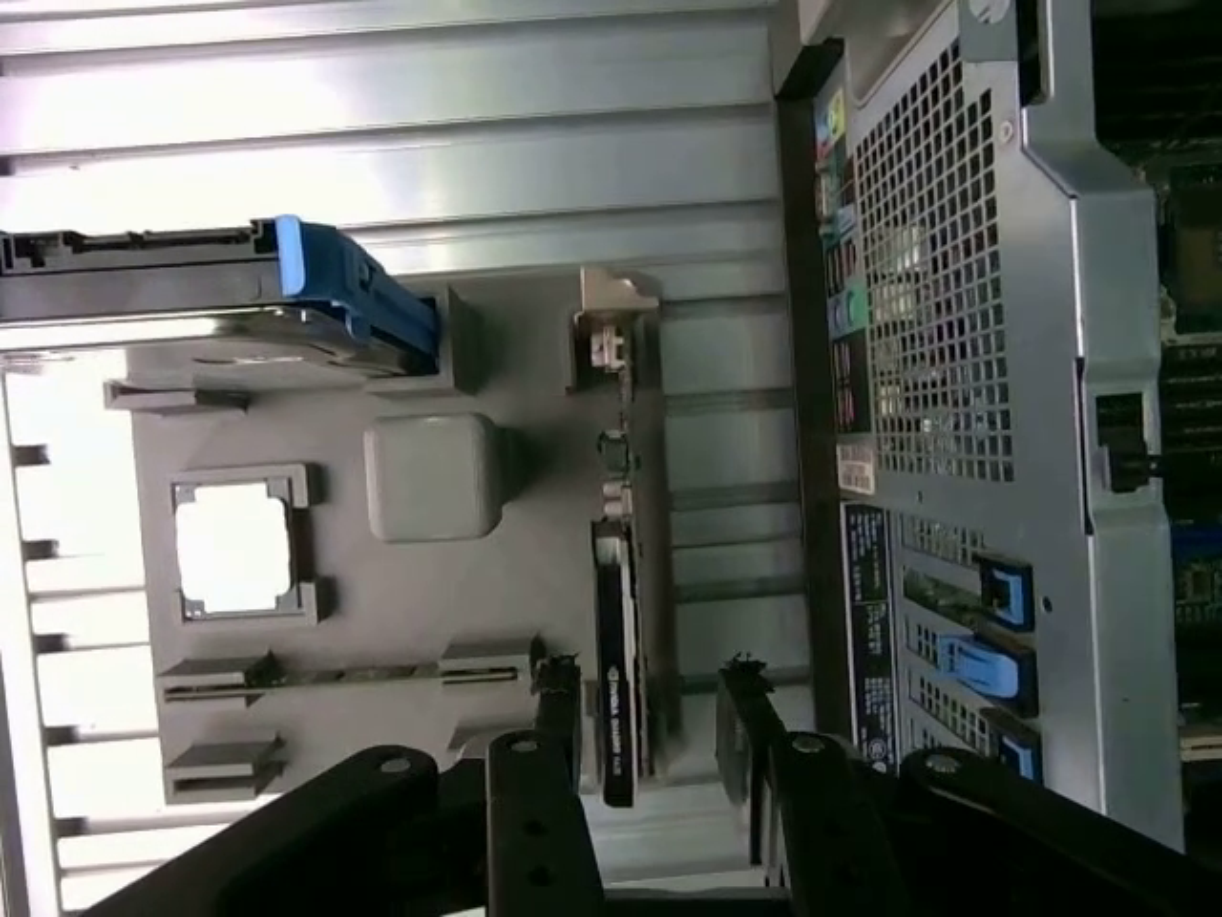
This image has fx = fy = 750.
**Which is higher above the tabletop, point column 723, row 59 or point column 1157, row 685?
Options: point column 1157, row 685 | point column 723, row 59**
point column 1157, row 685

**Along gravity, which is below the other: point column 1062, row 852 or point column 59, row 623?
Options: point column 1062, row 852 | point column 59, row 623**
point column 59, row 623

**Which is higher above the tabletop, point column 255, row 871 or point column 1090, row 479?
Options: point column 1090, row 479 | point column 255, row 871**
point column 255, row 871

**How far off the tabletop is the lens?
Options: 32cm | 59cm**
32cm

